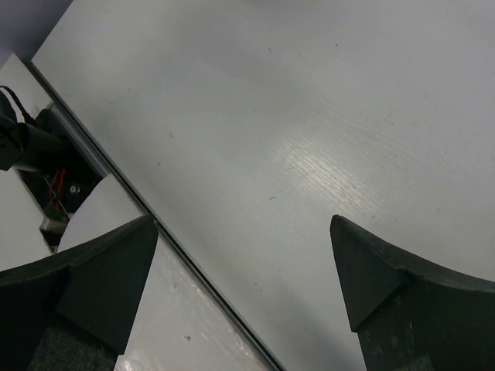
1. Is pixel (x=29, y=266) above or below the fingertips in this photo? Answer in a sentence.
Pixel (x=29, y=266) appears below the fingertips in the photo.
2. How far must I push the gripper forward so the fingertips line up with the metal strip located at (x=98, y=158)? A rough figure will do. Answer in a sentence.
In the gripper's forward direction, the gap from the tips to the metal strip located at (x=98, y=158) measures 22 centimeters.
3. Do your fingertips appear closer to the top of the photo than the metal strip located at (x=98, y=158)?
No.
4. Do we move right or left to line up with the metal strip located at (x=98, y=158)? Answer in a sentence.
The lateral correction needed for the metal strip located at (x=98, y=158) is to the left.
